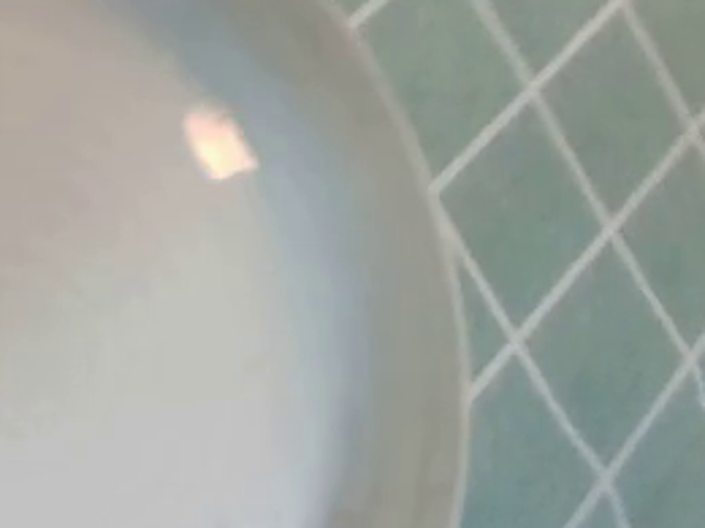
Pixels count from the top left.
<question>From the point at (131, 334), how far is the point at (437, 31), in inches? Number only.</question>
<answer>5.1</answer>
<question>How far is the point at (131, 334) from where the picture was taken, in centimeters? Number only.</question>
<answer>31.8</answer>
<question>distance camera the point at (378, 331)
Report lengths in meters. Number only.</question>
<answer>0.357</answer>
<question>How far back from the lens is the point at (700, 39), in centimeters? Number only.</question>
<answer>48.9</answer>
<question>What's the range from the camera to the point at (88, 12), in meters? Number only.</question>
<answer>0.325</answer>
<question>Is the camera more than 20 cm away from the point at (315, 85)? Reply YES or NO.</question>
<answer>YES</answer>
